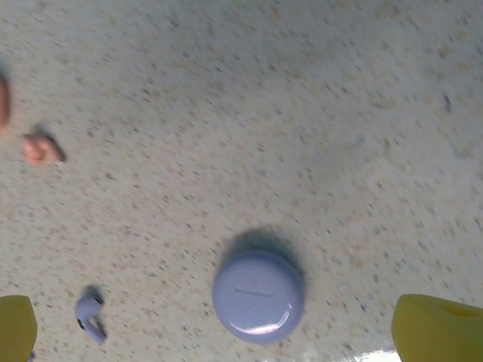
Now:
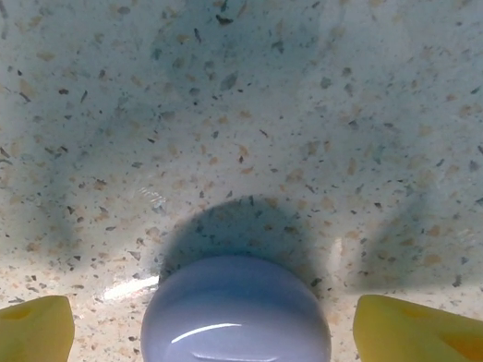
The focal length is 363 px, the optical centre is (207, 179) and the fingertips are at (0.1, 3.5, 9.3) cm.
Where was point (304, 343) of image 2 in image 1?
[286, 285]
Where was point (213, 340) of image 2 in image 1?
[244, 278]
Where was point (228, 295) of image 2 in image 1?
[252, 256]
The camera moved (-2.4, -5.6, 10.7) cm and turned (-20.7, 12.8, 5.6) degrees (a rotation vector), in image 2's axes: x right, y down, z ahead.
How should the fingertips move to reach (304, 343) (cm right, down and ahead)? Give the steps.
Match in image 1: (286, 285)
Lens distortion: small
Corrected for the turn = (286, 285) rotated by (20.7, -12.8, -5.6) degrees = (205, 146)
Shift in y = 146 - 343 = -197 px
Pixels from centre = 146 - 179 = -33 px
Depth = (focal length * move down - pixels from centre * move ahead) / shift = (363 * (-5.6) - (-33) * 10.7) / (-197) = (-2032.8 - (-353.1)) / (-197) = -1679.7 / (-197) = 8.5 cm
Right of the camera = (x - centre x) * depth / focal length = (304 - 207) * 8.5 / 363 = 2.3 cm
Down from the camera = (y - centre y) * depth / focal length = (343 - 179) * 8.5 / 363 = 3.8 cm
Offset = (right, down, depth) - fingertips = (2.3, 3.8, 8.5) - (0.1, 3.5, 9.3) = (2.2, 0.3, -0.8) cm
Between the fingers? maybe
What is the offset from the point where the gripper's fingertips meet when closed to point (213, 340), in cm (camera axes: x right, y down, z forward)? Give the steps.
Match in image 1: (244, 278)
Lens distortion: small
Corrected for the turn = (244, 278) rotated by (20.7, -12.8, -5.6) degrees = (165, 144)
Shift in y = 144 - 340 = -196 px
Pixels from centre = 144 - 179 = -35 px
Depth = (focal length * move down - pixels from centre * move ahead) / shift = (363 * (-5.6) - (-35) * 10.7) / (-196) = (-2032.8 - (-374.5)) / (-196) = -1658.3 / (-196) = 8.5 cm
Right of the camera = (x - centre x) * depth / focal length = (213 - 207) * 8.5 / 363 = 0.1 cm
Down from the camera = (y - centre y) * depth / focal length = (340 - 179) * 8.5 / 363 = 3.8 cm
Offset = (right, down, depth) - fingertips = (0.1, 3.8, 8.5) - (0.1, 3.5, 9.3) = (0.0, 0.3, -0.8) cm
Between the fingers? yes
